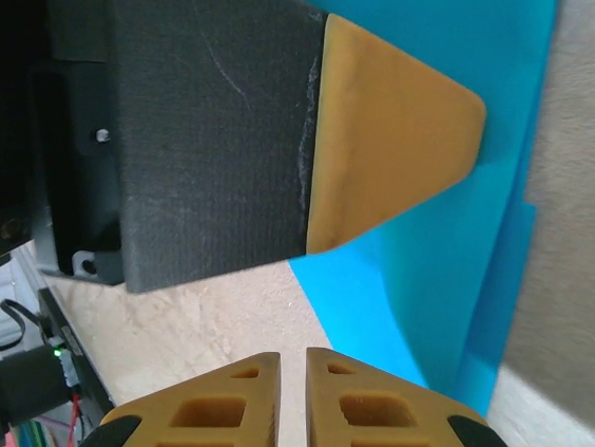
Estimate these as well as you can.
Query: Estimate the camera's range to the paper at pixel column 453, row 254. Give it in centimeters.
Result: Roughly 9.6cm.
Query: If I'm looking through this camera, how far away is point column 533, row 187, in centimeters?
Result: I'd say 8.1cm.
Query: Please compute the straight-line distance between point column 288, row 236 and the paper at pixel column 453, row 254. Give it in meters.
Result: Straight line: 0.048m.
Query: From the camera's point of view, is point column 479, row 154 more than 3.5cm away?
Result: Yes
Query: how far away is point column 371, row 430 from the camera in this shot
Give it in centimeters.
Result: About 6.1cm.
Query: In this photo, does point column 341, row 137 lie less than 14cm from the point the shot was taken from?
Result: Yes
